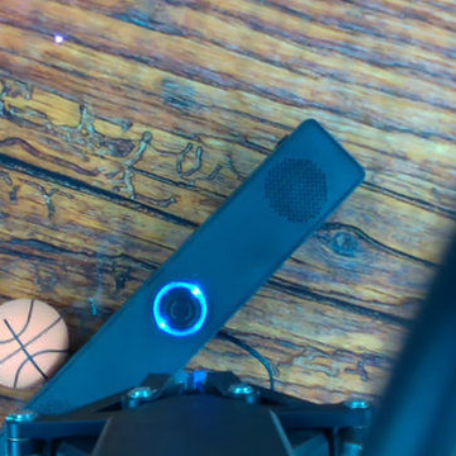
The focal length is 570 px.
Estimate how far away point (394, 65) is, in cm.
45.4
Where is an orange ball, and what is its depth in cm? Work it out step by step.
Position in the image: (23, 342)
Endpoints: (22, 299), (22, 388)
Size in the image = 388 − 299 = 89 px
Real size ≈ 5.9 cm
Distance = focal length × real size / size in the image = 570 × 5.9 / 89 = 37.8 cm
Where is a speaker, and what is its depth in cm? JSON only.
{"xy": [278, 217], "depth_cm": 39.3}
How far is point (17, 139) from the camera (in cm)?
42.7
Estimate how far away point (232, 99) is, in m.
0.44
